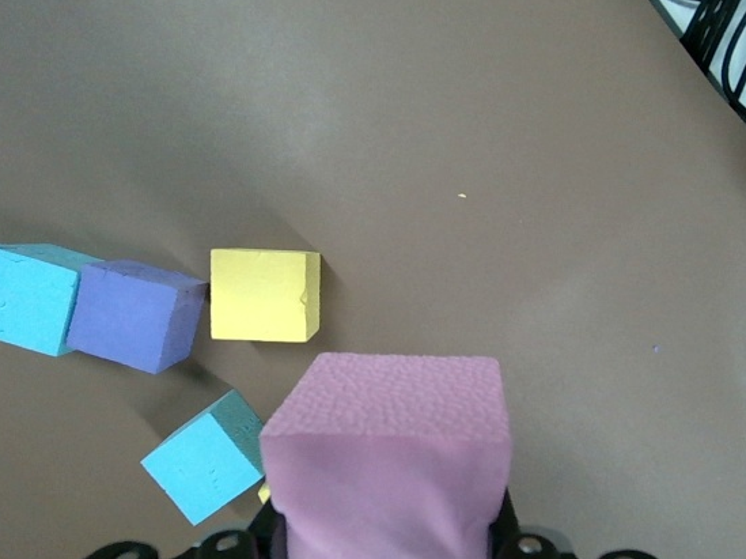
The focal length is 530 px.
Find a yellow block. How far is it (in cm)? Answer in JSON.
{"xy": [264, 290], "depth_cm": 34.2}
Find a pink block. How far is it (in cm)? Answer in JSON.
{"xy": [387, 446], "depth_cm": 12.0}
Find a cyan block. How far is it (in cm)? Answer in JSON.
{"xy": [207, 463], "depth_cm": 35.6}
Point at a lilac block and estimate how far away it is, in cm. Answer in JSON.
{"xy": [137, 313], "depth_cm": 34.1}
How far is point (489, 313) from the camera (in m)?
0.41
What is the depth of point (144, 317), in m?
0.34
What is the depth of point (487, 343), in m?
0.42
